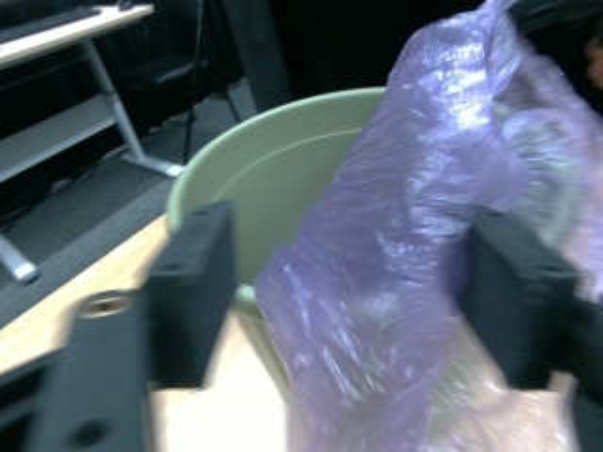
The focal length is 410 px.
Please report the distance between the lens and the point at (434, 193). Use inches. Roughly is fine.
4 in

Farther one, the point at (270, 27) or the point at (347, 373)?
The point at (270, 27)

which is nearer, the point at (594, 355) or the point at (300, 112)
The point at (594, 355)

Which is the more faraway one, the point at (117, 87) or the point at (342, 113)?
The point at (117, 87)

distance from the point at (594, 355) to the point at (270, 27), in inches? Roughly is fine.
63 in

